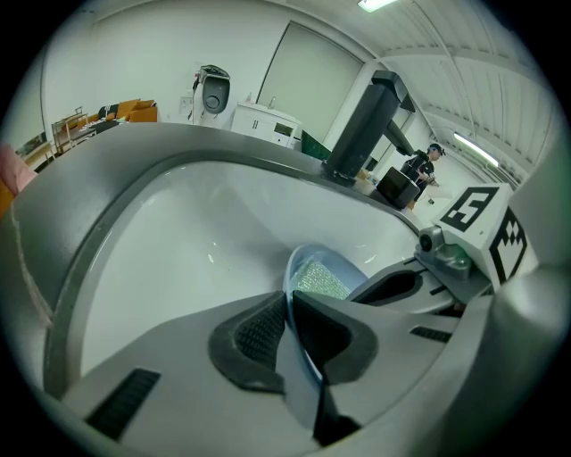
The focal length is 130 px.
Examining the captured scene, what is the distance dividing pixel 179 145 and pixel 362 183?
30.1 centimetres

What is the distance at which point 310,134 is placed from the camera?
2401 millimetres

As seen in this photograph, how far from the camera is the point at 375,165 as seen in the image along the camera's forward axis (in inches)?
126.89

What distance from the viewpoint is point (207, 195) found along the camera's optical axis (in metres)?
0.13

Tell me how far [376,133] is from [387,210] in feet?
0.49

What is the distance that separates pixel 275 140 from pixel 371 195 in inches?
85.88

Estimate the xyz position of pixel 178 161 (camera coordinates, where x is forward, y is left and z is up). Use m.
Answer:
(0.093, 0.094, 0.058)

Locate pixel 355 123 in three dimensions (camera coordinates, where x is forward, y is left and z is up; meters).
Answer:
(0.149, -0.098, 0.146)

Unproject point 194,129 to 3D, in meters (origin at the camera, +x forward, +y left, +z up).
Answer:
(0.141, 0.129, 0.136)

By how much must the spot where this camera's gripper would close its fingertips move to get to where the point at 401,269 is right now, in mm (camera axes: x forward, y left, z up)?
(5, -117, 8)

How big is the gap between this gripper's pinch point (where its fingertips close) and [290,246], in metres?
0.10

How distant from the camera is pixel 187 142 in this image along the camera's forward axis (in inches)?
4.38

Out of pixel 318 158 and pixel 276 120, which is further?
pixel 318 158

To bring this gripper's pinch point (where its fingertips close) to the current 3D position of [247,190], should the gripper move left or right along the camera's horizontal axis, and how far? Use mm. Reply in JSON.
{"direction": "left", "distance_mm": 53}

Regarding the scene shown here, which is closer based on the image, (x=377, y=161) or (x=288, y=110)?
(x=288, y=110)

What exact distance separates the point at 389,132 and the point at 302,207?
19.3 cm

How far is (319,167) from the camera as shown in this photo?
0.635 ft

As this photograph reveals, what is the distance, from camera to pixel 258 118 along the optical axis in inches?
64.03

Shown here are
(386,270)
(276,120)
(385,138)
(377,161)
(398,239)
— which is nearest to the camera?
(386,270)

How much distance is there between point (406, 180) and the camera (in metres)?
0.22

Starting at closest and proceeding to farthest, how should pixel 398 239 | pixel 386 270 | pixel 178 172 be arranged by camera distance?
1. pixel 178 172
2. pixel 386 270
3. pixel 398 239

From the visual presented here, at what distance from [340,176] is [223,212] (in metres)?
0.17

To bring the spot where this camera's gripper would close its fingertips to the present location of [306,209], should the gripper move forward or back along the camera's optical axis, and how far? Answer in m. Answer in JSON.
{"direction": "forward", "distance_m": 0.076}

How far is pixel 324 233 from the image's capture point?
21.5 centimetres

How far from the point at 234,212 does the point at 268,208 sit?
1.66 inches

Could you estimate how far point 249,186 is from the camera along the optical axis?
0.486 ft

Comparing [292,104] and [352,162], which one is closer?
[352,162]
